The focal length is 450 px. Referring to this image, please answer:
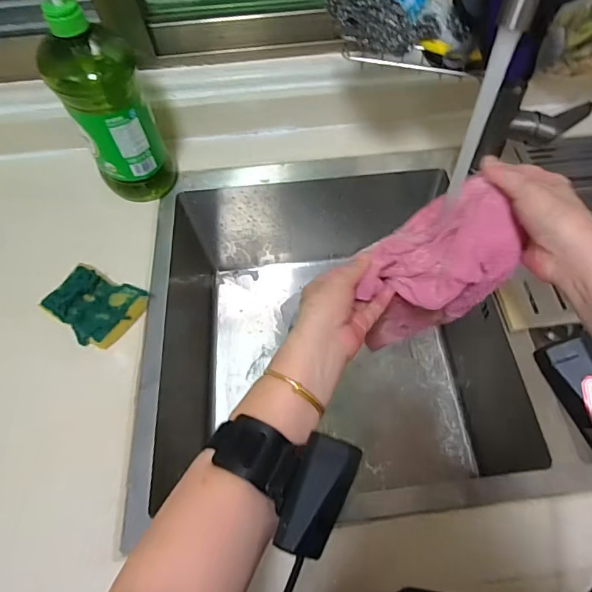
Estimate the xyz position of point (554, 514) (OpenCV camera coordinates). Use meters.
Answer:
(0.230, 0.191, 0.404)

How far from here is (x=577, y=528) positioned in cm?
39.5

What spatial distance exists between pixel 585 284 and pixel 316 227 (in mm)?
514

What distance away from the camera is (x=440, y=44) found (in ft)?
1.359

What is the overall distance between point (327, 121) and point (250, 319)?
1.103 feet

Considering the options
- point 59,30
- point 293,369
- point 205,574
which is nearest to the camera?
point 205,574

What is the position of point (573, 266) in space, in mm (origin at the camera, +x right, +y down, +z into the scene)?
(193, -21, 301)

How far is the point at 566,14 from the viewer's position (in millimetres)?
518

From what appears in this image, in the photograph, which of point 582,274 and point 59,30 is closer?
point 582,274

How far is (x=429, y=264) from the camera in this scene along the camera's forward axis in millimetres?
417

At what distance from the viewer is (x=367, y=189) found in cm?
77.2

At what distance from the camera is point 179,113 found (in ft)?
2.056

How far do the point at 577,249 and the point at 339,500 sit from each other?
229 mm

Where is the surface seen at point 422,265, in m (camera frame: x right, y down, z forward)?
(0.120, -0.031, 0.419)

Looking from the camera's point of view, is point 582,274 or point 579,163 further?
point 579,163

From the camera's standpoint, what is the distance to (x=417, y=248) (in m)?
0.422

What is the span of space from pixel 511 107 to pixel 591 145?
0.214m

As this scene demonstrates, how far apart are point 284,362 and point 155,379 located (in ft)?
0.670

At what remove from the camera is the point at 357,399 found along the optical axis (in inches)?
25.77

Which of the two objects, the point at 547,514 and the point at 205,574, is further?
the point at 547,514

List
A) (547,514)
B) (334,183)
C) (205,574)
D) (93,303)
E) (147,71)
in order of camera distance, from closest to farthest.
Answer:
(205,574) < (547,514) < (93,303) < (147,71) < (334,183)

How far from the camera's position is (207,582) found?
27.0 centimetres

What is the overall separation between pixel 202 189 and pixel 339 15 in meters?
0.297
